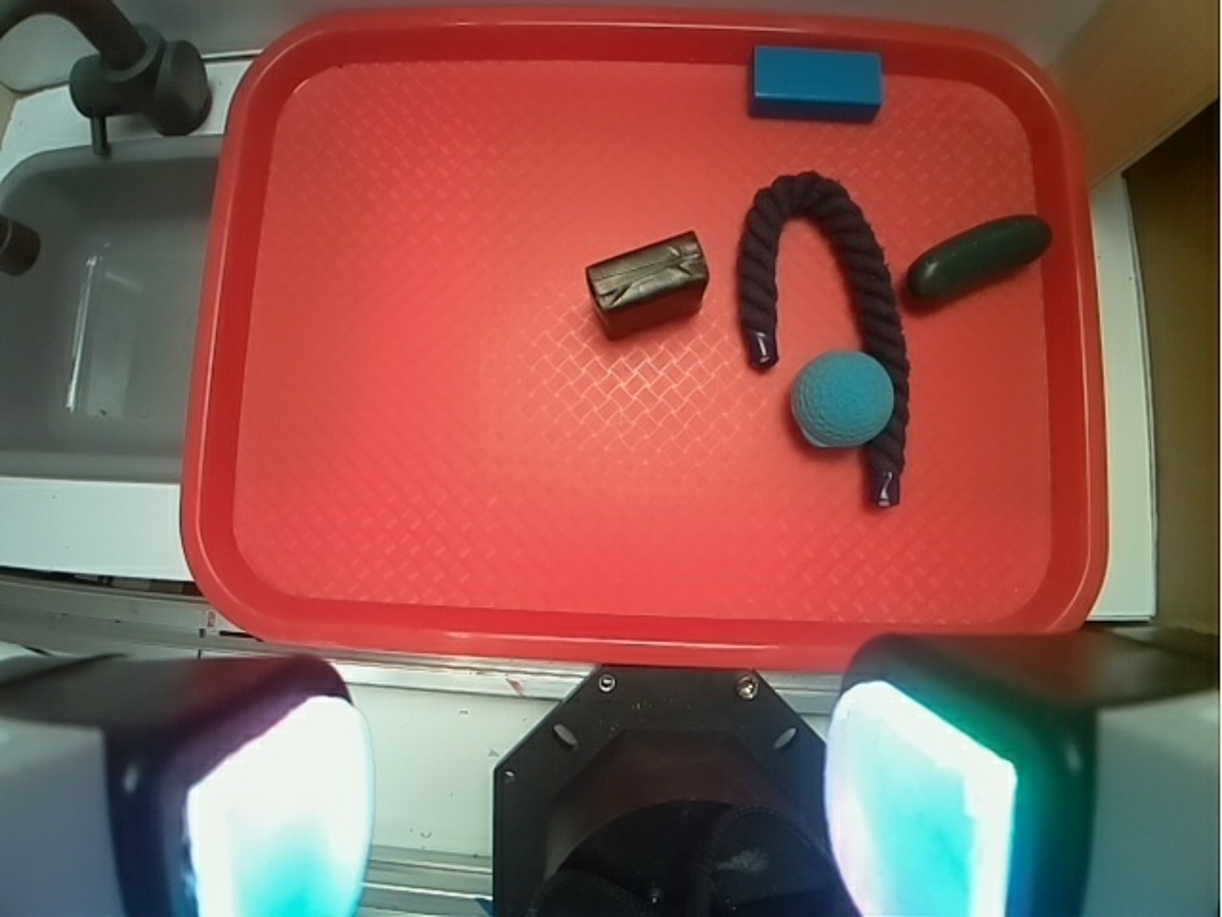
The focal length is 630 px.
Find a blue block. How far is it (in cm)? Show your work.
Pixel: (818, 83)
Edges: (750, 80), (884, 87)
Span in pixels = √((884 - 750)² + (87 - 80)²) = 134 px
True span ≈ 6.5 cm
Depth = focal length × true span / span in pixels = 630 × 6.5 / 134 = 30.6 cm
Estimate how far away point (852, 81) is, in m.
0.289
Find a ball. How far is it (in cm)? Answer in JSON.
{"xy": [841, 400], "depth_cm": 25.4}
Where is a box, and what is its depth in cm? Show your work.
Pixel: (650, 283)
Edges: (594, 304), (708, 266)
Span in pixels = √((708 - 594)² + (304 - 266)²) = 120 px
True span ≈ 4.9 cm
Depth = focal length × true span / span in pixels = 630 × 4.9 / 120 = 25.7 cm
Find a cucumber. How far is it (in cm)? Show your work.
Pixel: (978, 255)
Edges: (965, 231), (987, 282)
Span in pixels = √((987 - 965)² + (282 - 231)²) = 56 px
True span ≈ 2.5 cm
Depth = focal length × true span / span in pixels = 630 × 2.5 / 56 = 28.1 cm
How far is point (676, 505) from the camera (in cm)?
28.5
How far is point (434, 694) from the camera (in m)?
0.285
